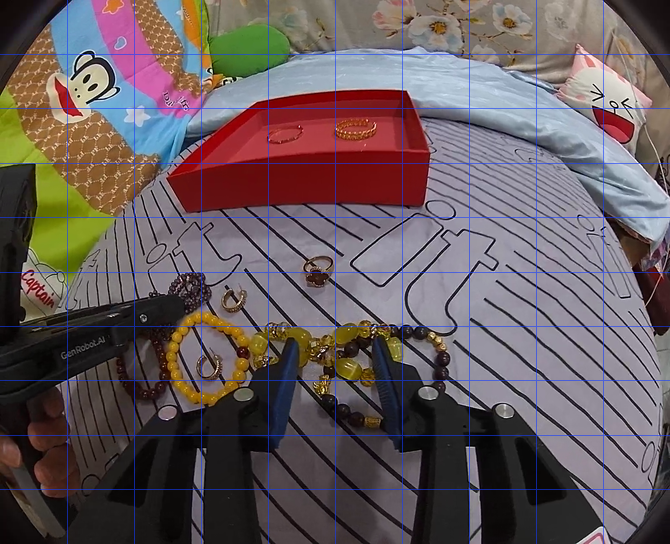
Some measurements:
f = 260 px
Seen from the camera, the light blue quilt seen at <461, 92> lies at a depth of 35 cm.
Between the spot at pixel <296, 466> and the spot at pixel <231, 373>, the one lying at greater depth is the spot at pixel <231, 373>.
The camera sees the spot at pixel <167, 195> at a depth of 28 cm.
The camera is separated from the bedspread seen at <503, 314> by 14 cm.
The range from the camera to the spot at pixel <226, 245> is 20 cm.
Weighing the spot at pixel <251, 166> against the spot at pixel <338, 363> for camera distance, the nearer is the spot at pixel <338, 363>.
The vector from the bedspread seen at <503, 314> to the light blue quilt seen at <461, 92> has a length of 45 cm.
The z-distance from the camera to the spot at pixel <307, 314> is 16 cm.
